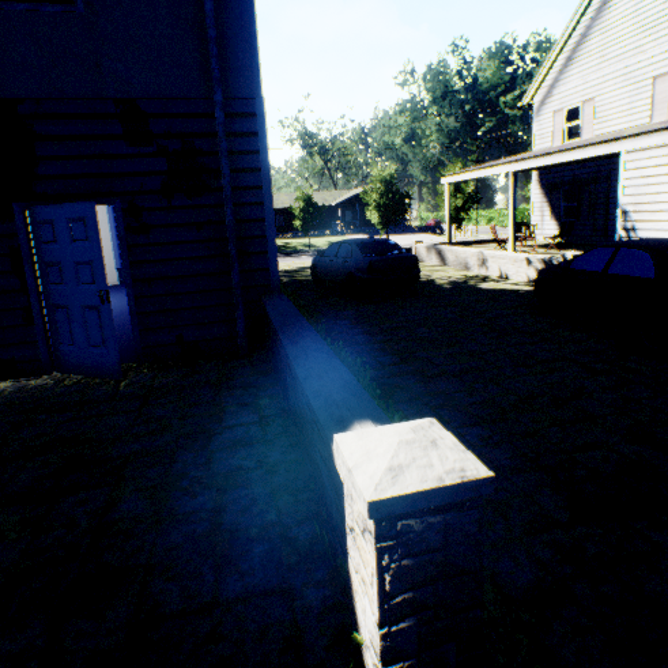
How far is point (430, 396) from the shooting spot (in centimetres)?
573

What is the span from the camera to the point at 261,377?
5.33 meters

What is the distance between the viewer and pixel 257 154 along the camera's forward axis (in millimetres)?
5804

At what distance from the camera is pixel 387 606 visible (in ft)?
5.18

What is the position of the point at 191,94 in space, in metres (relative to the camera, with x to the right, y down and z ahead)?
(-1.87, -3.14, 5.42)

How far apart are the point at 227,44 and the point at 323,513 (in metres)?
5.70

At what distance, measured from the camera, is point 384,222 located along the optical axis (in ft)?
110

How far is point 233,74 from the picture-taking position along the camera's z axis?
18.0ft

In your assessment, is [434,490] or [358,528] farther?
[358,528]

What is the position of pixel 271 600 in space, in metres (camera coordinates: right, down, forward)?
(-0.31, 1.32, 2.29)

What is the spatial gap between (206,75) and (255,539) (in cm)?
547

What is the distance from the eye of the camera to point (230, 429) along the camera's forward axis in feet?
13.4

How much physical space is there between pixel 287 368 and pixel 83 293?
3125mm

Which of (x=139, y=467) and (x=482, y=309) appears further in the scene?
(x=482, y=309)

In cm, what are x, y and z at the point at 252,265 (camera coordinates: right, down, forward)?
(-117, -99, 616)

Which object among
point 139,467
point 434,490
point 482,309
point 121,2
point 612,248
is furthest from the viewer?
point 482,309

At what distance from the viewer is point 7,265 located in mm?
5436

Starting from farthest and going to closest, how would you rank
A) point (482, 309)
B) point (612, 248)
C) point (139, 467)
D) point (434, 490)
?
1. point (482, 309)
2. point (612, 248)
3. point (139, 467)
4. point (434, 490)

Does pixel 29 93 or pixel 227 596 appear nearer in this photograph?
pixel 227 596

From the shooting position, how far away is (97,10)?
4952 mm

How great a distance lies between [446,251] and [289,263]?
1696 cm

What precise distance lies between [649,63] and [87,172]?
19.1 meters

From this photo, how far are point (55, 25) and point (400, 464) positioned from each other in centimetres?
643
